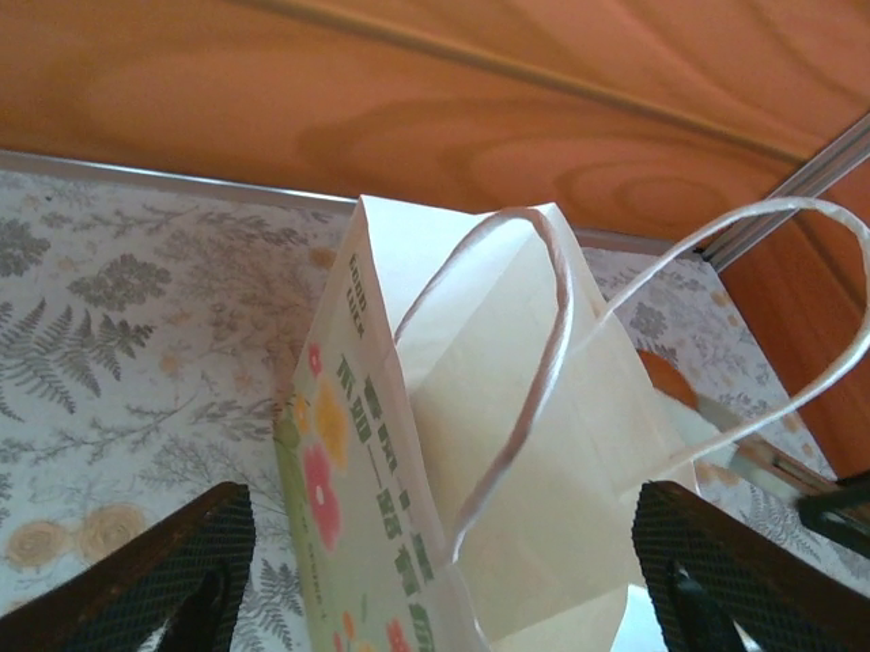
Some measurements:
How far are the pincers' tips from the bag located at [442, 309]?
A) 9 in
B) 5 in
Answer: A)
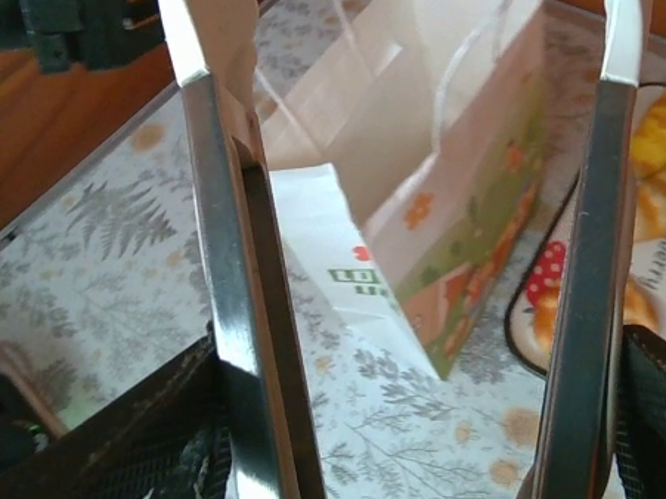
How far are the pincers' tips from the bag located at [403, 145]?
A) 30 in
B) 16 in
Answer: B)
